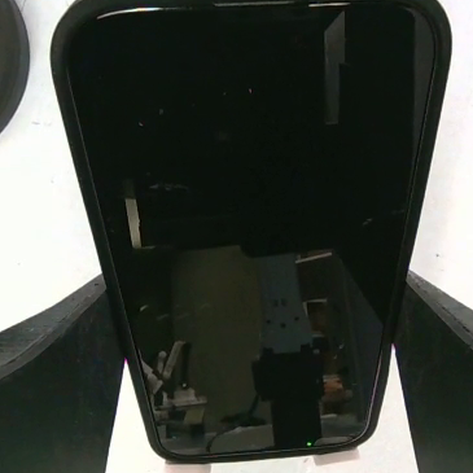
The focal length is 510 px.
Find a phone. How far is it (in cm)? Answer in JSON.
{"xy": [252, 115], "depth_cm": 10.2}
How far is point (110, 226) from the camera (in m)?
0.114
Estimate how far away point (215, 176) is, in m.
0.109
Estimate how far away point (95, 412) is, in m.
0.112
